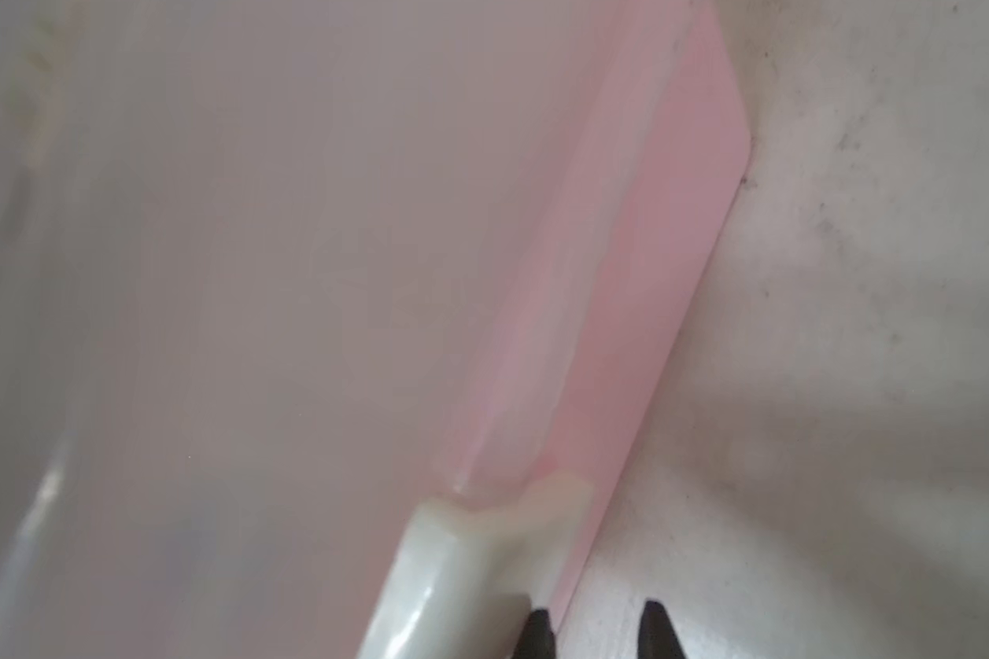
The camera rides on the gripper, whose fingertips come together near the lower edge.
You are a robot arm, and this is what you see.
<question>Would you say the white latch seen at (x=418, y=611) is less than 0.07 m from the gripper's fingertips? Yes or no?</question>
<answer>yes</answer>
